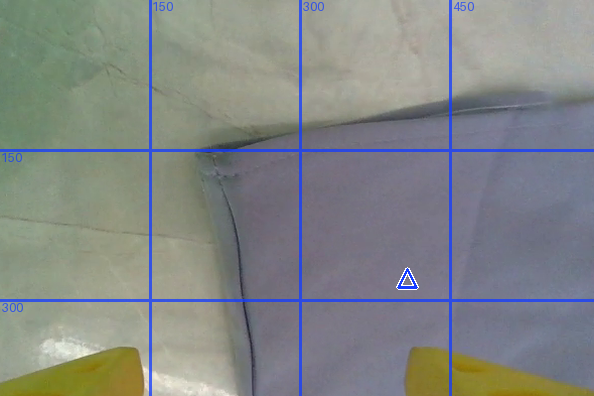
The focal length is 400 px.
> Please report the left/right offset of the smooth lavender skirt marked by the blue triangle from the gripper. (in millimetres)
Probably 59 millimetres to the right.
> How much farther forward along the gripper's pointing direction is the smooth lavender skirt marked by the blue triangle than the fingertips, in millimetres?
I'd say 75 millimetres.
